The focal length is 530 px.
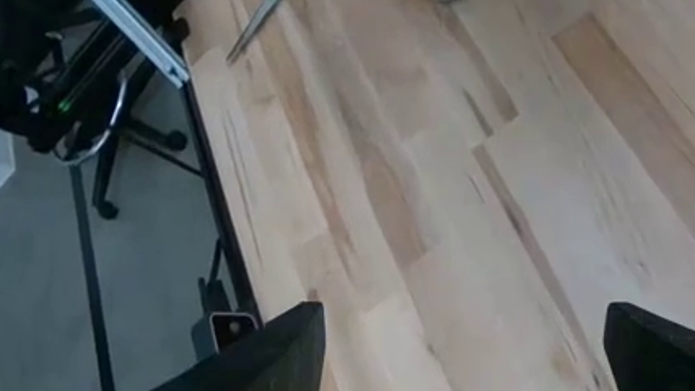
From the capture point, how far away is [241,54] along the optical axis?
22.35 inches

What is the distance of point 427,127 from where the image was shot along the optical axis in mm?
402

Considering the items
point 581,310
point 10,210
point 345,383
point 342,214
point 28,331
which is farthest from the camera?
point 10,210

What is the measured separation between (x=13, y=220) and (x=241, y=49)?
242.7 cm

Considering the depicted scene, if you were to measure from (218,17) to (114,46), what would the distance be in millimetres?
173

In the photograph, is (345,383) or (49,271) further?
(49,271)

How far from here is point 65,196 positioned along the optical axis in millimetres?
2320

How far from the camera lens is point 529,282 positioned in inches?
12.72

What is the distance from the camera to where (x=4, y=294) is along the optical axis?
2.447 metres

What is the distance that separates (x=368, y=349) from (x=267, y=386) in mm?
323

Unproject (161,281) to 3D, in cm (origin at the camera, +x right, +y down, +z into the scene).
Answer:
(-59.5, 28.2, 178.8)

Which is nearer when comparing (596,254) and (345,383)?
(596,254)

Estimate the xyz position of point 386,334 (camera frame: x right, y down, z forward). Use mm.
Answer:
(29, 102, 379)

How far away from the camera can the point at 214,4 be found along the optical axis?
620mm

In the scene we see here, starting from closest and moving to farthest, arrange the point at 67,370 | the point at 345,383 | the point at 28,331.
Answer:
the point at 345,383
the point at 67,370
the point at 28,331

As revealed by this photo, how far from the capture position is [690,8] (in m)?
0.303

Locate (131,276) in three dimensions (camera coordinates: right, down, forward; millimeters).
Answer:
(-734, 282, 1903)

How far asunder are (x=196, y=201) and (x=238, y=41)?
1261mm

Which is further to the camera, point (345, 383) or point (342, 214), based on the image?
point (342, 214)

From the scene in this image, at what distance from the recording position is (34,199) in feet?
8.145

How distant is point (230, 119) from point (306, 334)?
484 mm

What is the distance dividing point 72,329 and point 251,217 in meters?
1.864

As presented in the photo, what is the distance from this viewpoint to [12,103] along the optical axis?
2.385 feet
